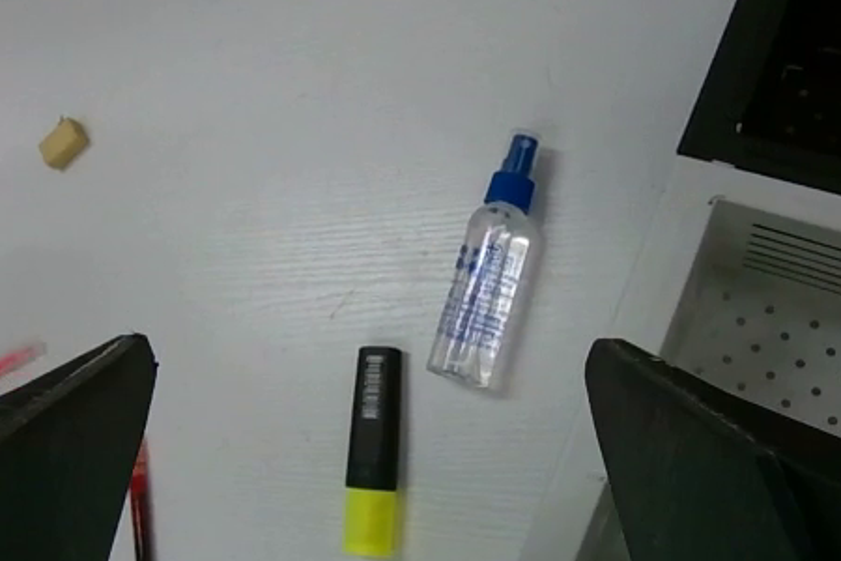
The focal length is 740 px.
Ignoring sideways offset, the black-and-yellow highlighter near column 372, row 447 is ahead of the fingertips along the tool axis by 8.8 centimetres.
The arm's lateral step to align the jaws with the black-and-yellow highlighter near column 372, row 447 is 0.3 centimetres to the right.
